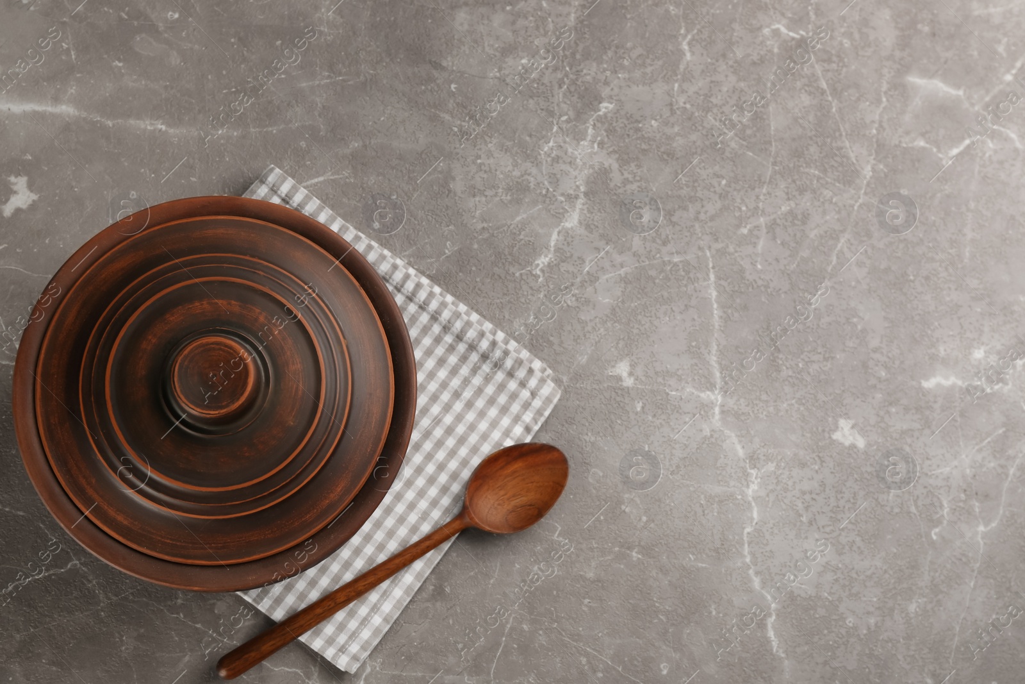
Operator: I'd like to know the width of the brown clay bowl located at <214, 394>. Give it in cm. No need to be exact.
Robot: Best guess: 21 cm.
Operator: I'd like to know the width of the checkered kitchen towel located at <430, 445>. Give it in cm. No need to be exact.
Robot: Best guess: 25 cm.
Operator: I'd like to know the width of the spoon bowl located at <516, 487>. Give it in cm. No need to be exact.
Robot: Best guess: 5 cm.
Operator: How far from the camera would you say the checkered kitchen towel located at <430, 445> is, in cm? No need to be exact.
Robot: 60 cm.
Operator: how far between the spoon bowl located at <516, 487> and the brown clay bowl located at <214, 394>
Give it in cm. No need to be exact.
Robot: Approximately 23 cm.
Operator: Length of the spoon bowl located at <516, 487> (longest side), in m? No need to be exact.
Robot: Probably 0.08 m.
